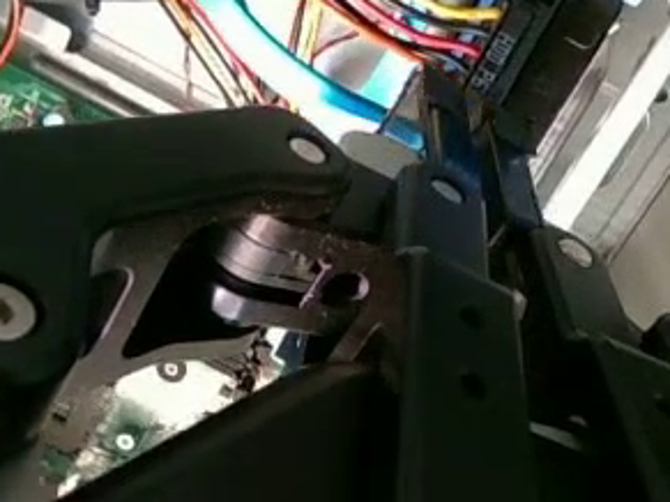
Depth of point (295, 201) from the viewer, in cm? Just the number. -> 10.6
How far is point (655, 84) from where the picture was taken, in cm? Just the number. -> 16.4
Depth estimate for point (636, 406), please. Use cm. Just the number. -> 9.1
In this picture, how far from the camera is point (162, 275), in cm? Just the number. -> 10.8
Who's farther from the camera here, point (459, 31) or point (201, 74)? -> point (201, 74)
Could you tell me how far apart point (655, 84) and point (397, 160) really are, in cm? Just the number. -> 6.3
